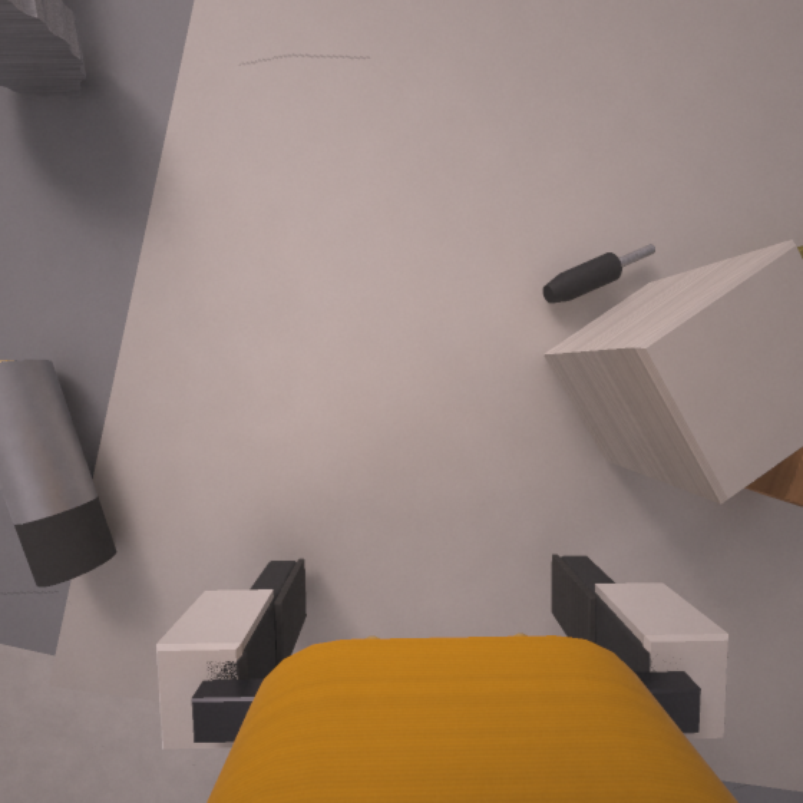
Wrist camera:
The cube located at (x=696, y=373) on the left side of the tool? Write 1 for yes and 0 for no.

0

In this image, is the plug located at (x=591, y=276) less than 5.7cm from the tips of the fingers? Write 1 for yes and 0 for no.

0

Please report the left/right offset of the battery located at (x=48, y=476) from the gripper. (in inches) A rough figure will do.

Approximately 5in left.

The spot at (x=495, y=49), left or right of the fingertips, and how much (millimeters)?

Looks like 24mm right.

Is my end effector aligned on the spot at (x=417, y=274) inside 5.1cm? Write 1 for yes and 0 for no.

0

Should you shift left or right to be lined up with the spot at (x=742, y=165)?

For the spot at (x=742, y=165), it's right.

